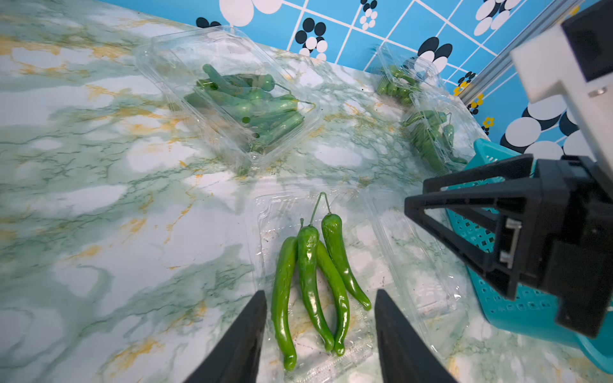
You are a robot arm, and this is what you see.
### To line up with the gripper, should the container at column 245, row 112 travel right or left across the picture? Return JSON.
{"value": "right"}

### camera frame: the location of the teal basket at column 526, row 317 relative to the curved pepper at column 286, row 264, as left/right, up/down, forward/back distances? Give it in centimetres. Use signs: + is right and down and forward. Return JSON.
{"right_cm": 27.0, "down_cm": 7.2, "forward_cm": 3.8}

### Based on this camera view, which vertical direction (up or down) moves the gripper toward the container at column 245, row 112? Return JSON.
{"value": "up"}

